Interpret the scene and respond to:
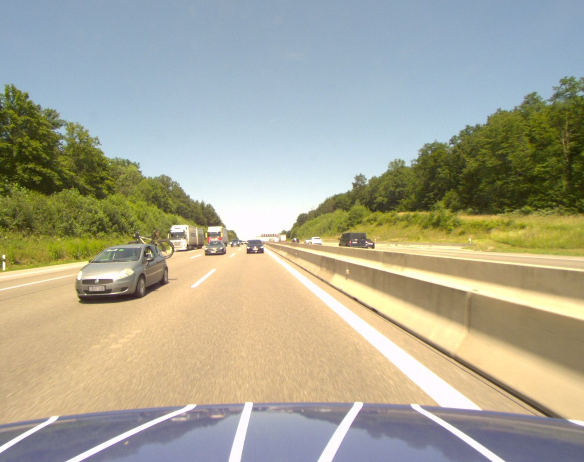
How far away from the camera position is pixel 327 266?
10.9 metres

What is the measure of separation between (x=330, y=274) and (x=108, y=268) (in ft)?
21.7

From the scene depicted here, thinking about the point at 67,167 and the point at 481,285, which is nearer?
the point at 481,285

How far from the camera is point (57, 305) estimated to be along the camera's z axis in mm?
7995

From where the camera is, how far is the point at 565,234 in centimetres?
3546

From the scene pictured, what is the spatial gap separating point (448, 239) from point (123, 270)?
48926 millimetres

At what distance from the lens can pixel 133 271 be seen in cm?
806

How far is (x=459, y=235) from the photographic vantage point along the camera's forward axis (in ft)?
174

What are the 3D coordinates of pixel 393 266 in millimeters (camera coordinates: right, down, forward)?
(3340, 1247, 11658)

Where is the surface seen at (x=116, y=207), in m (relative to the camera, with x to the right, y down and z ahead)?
(-28.15, -3.62, 48.10)

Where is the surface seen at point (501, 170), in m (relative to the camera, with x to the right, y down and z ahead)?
(39.44, -11.45, 69.35)

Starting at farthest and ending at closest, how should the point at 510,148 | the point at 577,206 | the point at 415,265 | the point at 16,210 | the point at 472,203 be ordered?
1. the point at 472,203
2. the point at 510,148
3. the point at 577,206
4. the point at 16,210
5. the point at 415,265

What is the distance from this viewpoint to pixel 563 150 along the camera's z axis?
204 feet

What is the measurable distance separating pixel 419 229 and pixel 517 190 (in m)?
16.4

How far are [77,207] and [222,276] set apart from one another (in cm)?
3649

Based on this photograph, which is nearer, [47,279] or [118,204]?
[47,279]

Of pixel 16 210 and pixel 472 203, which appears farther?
pixel 472 203

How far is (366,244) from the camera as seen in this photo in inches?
1354

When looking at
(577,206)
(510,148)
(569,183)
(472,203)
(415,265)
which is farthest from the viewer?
(472,203)

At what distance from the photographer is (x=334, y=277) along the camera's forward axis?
10112 mm

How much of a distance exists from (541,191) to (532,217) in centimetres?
2273

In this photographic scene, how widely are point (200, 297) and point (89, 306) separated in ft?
9.61

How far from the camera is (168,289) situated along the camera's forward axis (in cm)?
1040
